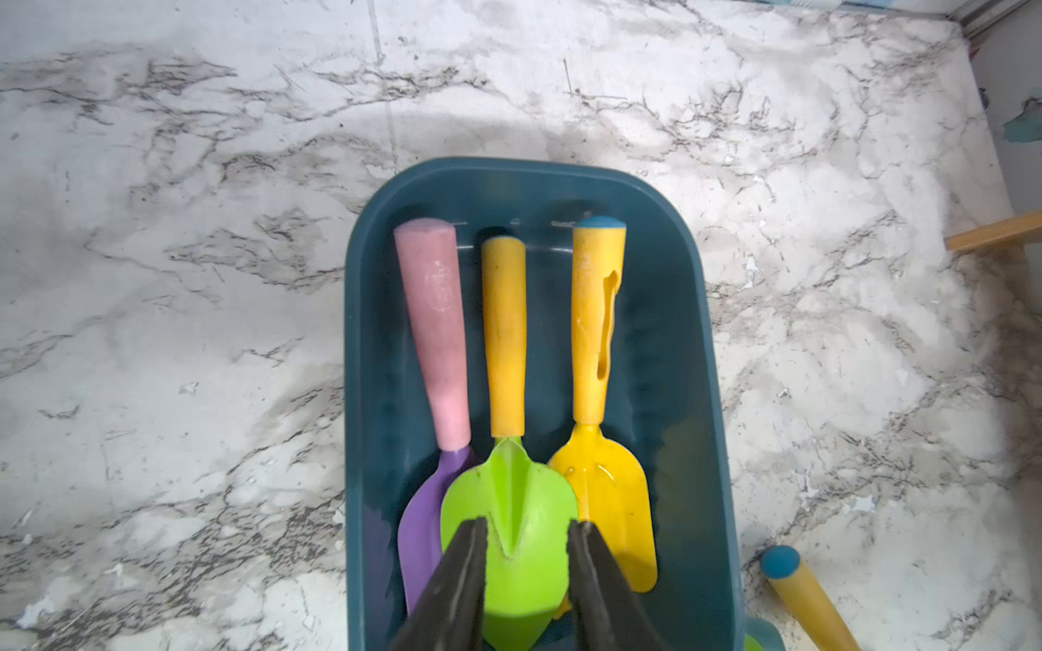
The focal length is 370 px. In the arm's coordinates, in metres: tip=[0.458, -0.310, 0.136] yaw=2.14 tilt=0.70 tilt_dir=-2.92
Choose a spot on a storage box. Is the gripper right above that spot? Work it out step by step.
Storage box: pixel (687, 394)
Where the gripper would land: (475, 476)
Offset right in the image ≈ 0.103 m
Offset up in the image ≈ 0.037 m
Image right, in the arm's axes = (cos(yaw), sin(yaw)) = (cos(2.14), sin(2.14)) = (-0.539, 0.842)
Image up, in the arm's axes = (-sin(yaw), cos(yaw)) = (-0.842, -0.539)
Move = offset right × image right + offset up × image up = 0.103 × (-0.539, 0.842) + 0.037 × (-0.842, -0.539) = (-0.087, 0.067) m
New position = tip + move = (0.458, -0.310) + (-0.087, 0.067) = (0.371, -0.243) m
Length of the move = √((-0.087)² + 0.067²) = 0.110 m
Lined up (within 0.02 m)? 0.110 ≥ 0.02, so no
